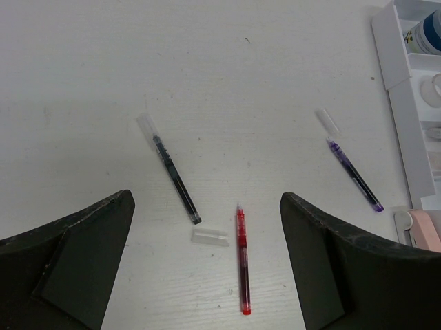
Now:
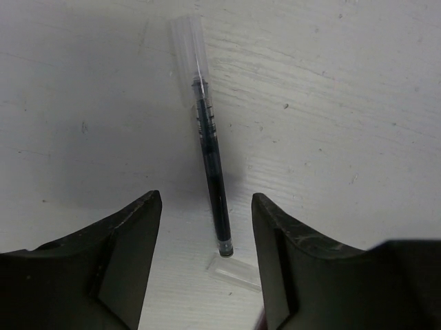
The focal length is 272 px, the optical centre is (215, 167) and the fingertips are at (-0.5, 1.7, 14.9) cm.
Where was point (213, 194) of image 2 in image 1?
[178, 188]
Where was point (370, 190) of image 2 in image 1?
[260, 168]
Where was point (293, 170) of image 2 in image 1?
[215, 167]
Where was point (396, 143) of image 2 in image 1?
[260, 141]
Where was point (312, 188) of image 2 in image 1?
[230, 174]
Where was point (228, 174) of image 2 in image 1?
[183, 178]
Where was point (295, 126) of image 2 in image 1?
[207, 146]
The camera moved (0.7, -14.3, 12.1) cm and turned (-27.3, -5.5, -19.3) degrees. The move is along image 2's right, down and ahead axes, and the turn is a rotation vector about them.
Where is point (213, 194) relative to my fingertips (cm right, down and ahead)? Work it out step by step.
Same point in image 1: (178, 188)
Lens distortion: small
Corrected for the turn = (178, 188) rotated by (27.3, 5.5, 19.3) degrees = (220, 45)
Shift in y = 45 − 194 = -149 px
Pixels from centre = 45 − 167 = -122 px
Depth = (focal length × move down − pixels from centre × move ahead) ÷ shift = (272 × (-14.3) − (-122) × 12.1) ÷ (-149) = (-3889.6 − (-1476.2)) ÷ (-149) = -2413.4 ÷ (-149) = 16.2 cm
Right of the camera = (x − centre x) × depth ÷ focal length = (213 − 215) × 16.2 ÷ 272 = -0.1 cm
Down from the camera = (y − centre y) × depth ÷ focal length = (194 − 167) × 16.2 ÷ 272 = 1.6 cm
Offset = (right, down, depth) − fingertips = (-0.1, 1.6, 16.2) − (-0.5, 1.7, 14.9) = (0.4, -0.1, 1.3) cm
Between the fingers? maybe
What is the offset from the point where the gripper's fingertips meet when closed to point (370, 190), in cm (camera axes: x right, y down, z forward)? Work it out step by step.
Same point in image 1: (260, 168)
Lens distortion: small
Corrected for the turn = (260, 168) rotated by (27.3, 5.5, 19.3) degrees = (314, 52)
Shift in y = 52 − 190 = -138 px
Pixels from centre = 52 − 167 = -115 px
Depth = (focal length × move down − pixels from centre × move ahead) ÷ shift = (272 × (-14.3) − (-115) × 12.1) ÷ (-138) = (-3889.6 − (-1391.5)) ÷ (-138) = -2498.1 ÷ (-138) = 18.1 cm
Right of the camera ≈ 10.5 cm
Down from the camera ≈ 1.6 cm
Offset = (right, down, depth) − fingertips = (10.5, 1.6, 18.1) − (-0.5, 1.7, 14.9) = (11.0, -0.1, 3.2) cm
Between the fingers? no
